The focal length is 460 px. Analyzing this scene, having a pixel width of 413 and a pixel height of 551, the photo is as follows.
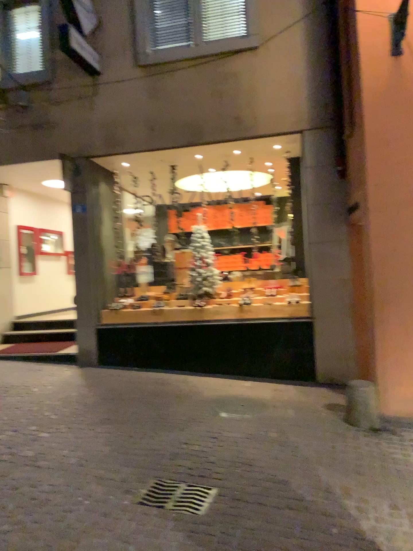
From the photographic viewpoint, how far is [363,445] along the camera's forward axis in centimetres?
404

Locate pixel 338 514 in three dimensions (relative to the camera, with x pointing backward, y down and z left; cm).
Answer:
(-293, 157, -85)

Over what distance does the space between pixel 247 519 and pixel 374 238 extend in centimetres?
317

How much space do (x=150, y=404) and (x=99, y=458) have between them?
133 cm

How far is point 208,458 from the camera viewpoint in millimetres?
3684

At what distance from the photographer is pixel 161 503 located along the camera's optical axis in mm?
2990

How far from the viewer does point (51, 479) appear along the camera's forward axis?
10.7 ft

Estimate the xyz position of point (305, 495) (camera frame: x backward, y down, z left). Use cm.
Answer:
(-315, 155, -69)

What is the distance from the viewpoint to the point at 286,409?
4910 mm

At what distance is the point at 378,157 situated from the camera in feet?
15.8

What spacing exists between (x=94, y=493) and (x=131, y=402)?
6.15ft

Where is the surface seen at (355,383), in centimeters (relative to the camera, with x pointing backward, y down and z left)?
(-472, 117, -154)

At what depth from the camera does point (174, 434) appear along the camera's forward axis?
414cm

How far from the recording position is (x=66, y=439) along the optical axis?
398 centimetres

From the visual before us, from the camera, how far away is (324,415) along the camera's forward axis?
15.6 ft
